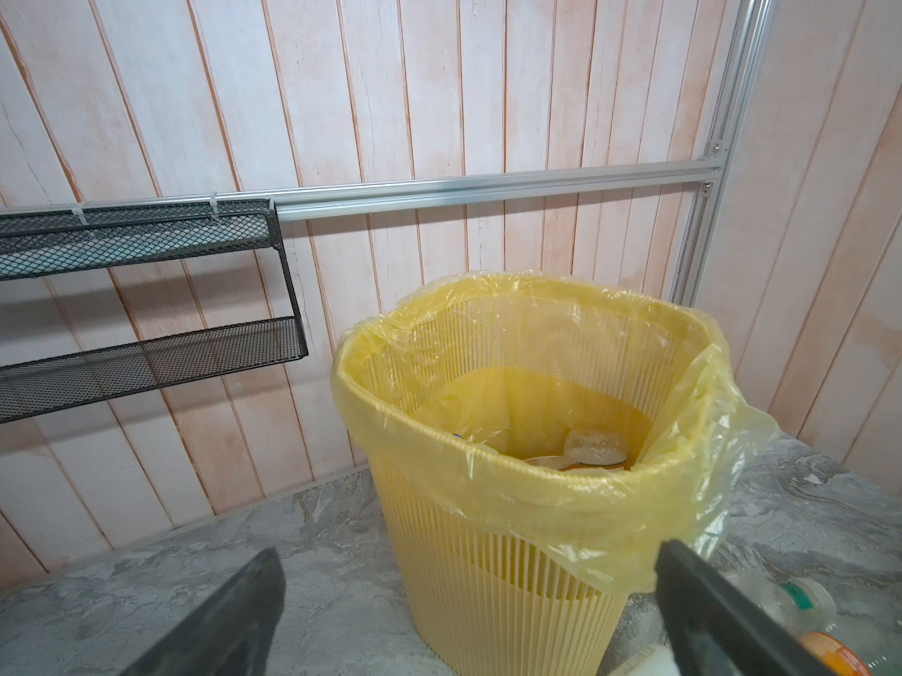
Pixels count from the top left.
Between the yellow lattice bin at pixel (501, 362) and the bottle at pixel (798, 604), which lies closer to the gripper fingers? The yellow lattice bin
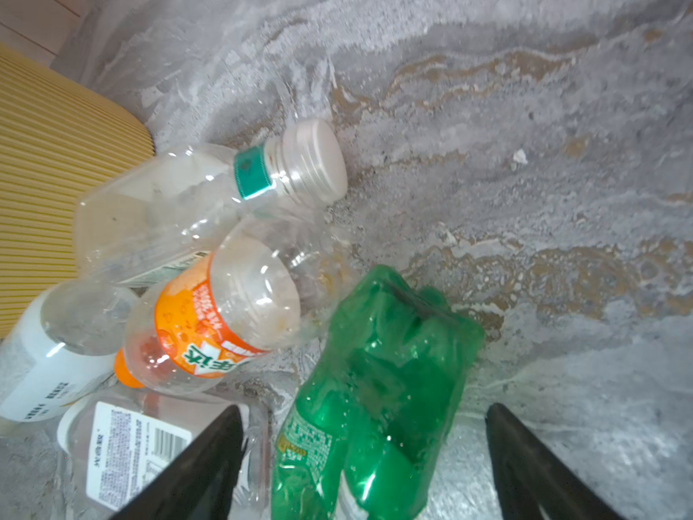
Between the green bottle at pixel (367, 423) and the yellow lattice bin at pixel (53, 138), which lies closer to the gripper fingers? The green bottle
